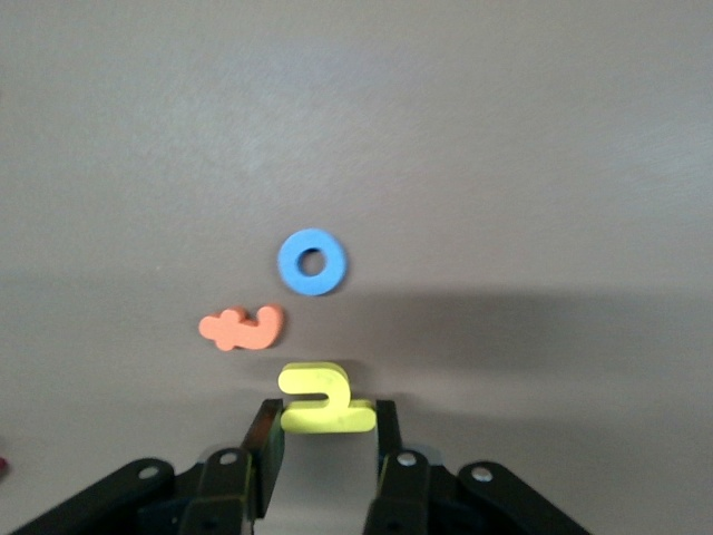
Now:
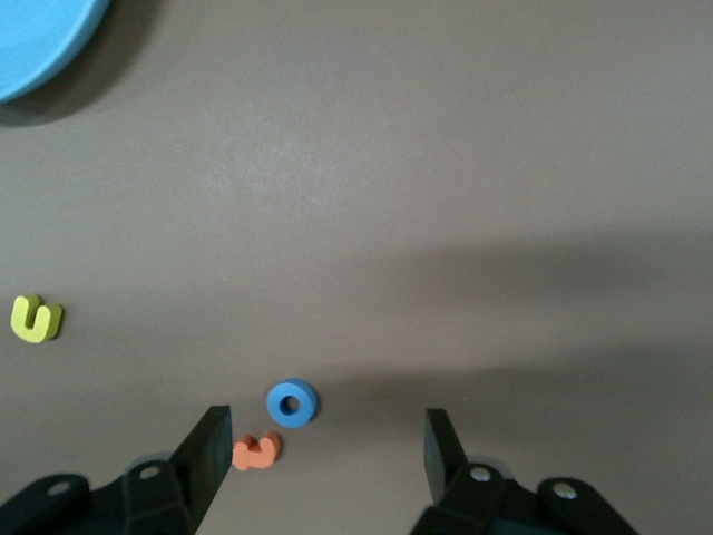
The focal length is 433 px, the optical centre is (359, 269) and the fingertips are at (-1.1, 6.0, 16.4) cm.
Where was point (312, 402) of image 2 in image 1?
[344, 259]
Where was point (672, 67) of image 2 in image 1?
out of view
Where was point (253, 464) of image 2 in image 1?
[243, 342]
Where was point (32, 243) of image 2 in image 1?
out of view
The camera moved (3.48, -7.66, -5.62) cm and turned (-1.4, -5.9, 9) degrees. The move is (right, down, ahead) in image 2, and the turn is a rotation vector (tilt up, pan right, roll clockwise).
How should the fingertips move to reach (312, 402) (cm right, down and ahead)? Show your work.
Same point in image 1: (344, 259)
Lens distortion: small
Without the rotation = (344, 259) rotated by (1.4, 5.9, -9) degrees = (386, 247)
Parallax in y = 247 - 402 = -155 px
Pixels from centre = 247 - 269 = -22 px
Depth = (focal length · move down - pixels from centre · move ahead) / parallax = (433 · (-7.66) - (-22) · (-5.62)) / (-155) = (-3316.78 - 123.64) / (-155) = -3440.42 / (-155) = 22.2 cm
Right of the camera = (x - centre x) · depth / focal length = (312 - 359) · 22.2 / 433 = -2.4 cm
Down from the camera = (y - centre y) · depth / focal length = (402 - 269) · 22.2 / 433 = 6.8 cm
Offset = (right, down, depth) - fingertips = (-2.4, 6.8, 22.2) - (-1.1, 6.0, 16.4) = (-1.3, 0.8, 5.8) cm
Between the fingers? no
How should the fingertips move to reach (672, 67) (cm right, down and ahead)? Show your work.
Same point in image 1: out of view, so can't triangulate
Estimated depth ≈ 18.5 cm
Right of the camera ≈ 13.6 cm
Down from the camera ≈ -8.7 cm
Offset = (right, down, depth) - fingertips = (13.6, -8.7, 18.5) - (-1.1, 6.0, 16.4) = (14.7, -14.7, 2.1) cm
Between the fingers? no
